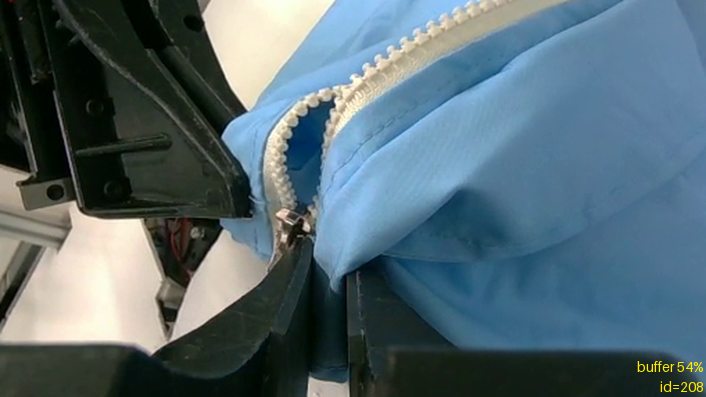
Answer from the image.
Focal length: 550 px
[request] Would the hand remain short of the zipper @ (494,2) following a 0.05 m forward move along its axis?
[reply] no
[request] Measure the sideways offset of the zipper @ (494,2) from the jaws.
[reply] right 0.040 m
